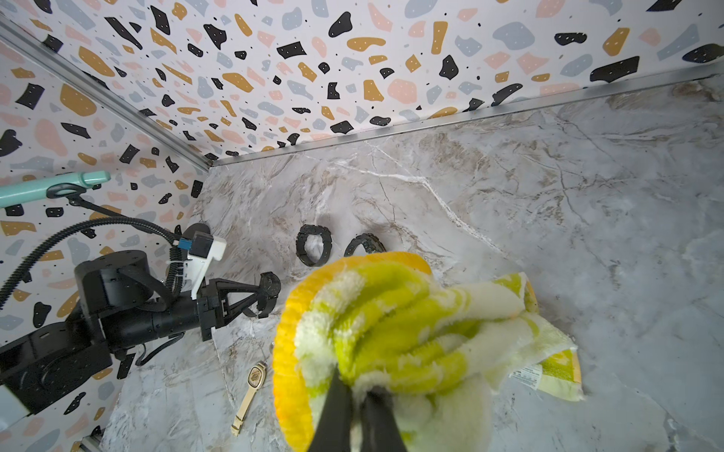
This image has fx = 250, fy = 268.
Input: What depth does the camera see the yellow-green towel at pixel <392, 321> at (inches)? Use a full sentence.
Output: The camera is separated from the yellow-green towel at pixel <392, 321> by 3.6 inches.
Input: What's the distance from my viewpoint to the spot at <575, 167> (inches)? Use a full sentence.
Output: From where the picture was taken, the spot at <575, 167> is about 14.9 inches away.
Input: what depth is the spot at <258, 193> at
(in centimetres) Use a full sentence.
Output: The estimated depth of the spot at <258, 193> from the camera is 67.3 centimetres.
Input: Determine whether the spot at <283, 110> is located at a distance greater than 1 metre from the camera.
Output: No.
